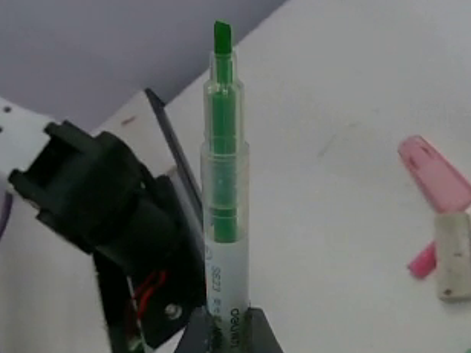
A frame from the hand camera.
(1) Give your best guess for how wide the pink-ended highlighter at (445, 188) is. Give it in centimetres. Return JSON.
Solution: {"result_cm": 2.5}
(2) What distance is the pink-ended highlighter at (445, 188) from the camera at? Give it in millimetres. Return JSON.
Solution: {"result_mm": 398}
